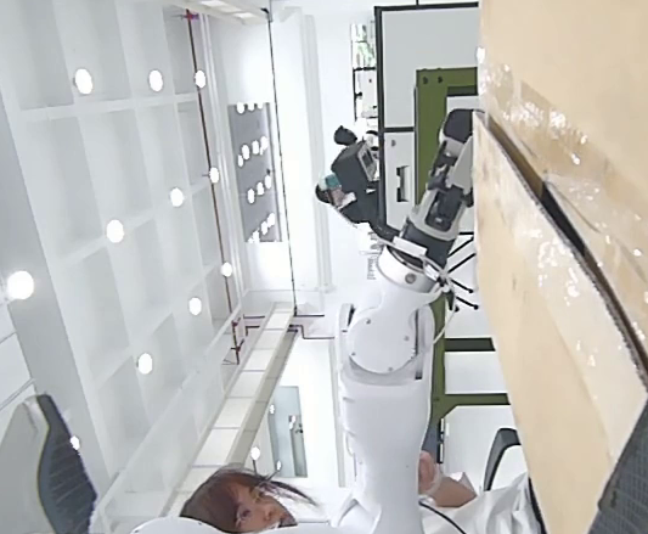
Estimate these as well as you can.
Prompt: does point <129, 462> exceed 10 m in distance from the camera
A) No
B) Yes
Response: A)

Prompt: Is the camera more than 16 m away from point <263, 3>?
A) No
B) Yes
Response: A)

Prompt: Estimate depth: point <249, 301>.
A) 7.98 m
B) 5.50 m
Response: A)

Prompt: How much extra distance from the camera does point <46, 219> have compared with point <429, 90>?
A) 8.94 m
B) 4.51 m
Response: B)

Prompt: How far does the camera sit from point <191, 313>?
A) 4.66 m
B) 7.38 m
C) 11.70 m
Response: B)

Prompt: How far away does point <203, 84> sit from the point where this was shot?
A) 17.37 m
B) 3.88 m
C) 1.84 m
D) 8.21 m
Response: D)

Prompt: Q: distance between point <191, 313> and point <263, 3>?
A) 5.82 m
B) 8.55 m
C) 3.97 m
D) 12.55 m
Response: C)

